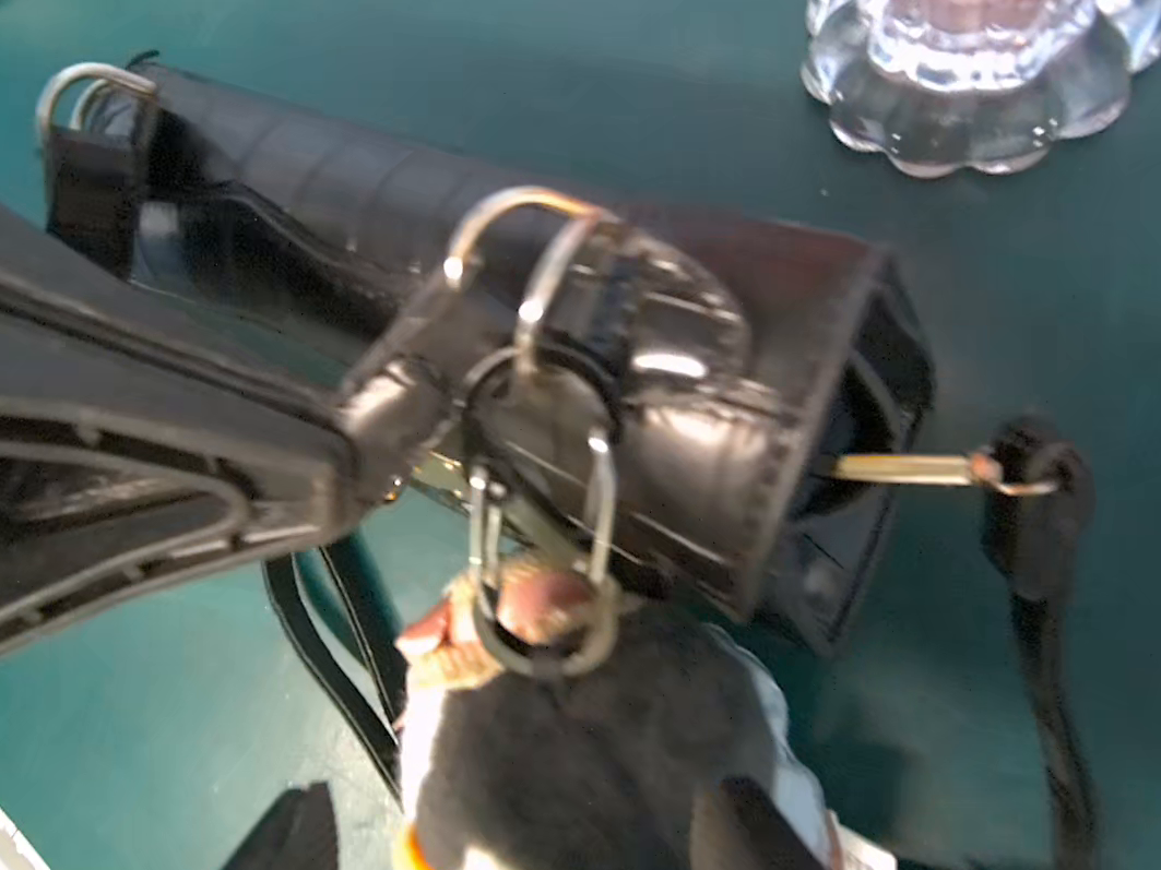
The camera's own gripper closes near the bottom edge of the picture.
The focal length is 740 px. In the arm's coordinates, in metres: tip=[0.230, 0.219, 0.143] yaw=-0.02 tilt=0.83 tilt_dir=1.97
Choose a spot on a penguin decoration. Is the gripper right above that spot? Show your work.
Penguin decoration: pixel (575, 789)
Where the gripper would land: (587, 829)
Offset right in the image ≈ -0.001 m
Offset up in the image ≈ 0.006 m
Image right, in the arm's axes = (cos(yaw), sin(yaw)) = (cos(-0.02), sin(-0.02)) = (1.000, -0.020)
Image up, in the arm's axes = (-sin(yaw), cos(yaw)) = (0.020, 1.000)
Move = offset right × image right + offset up × image up = -0.001 × (1.000, -0.020) + 0.006 × (0.020, 1.000) = (-0.001, 0.006) m
New position = tip + move = (0.230, 0.219) + (-0.001, 0.006) = (0.229, 0.225) m
Distance to move = √((-0.001)² + 0.006²) = 0.006 m
Lined up (within 0.02 m)? 0.006 < 0.02, so yes
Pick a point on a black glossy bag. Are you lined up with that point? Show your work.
Black glossy bag: pixel (358, 175)
Where the gripper would land: (587, 829)
Offset right in the image ≈ -0.040 m
Offset up in the image ≈ 0.113 m
Image right, in the arm's axes = (cos(yaw), sin(yaw)) = (cos(-0.02), sin(-0.02)) = (1.000, -0.020)
Image up, in the arm's axes = (-sin(yaw), cos(yaw)) = (0.020, 1.000)
Move = offset right × image right + offset up × image up = -0.040 × (1.000, -0.020) + 0.113 × (0.020, 1.000) = (-0.038, 0.114) m
New position = tip + move = (0.230, 0.219) + (-0.038, 0.114) = (0.192, 0.333) m
Distance to move = √((-0.038)² + 0.114²) = 0.120 m
Lined up (within 0.02 m)? 0.120 ≥ 0.02, so no
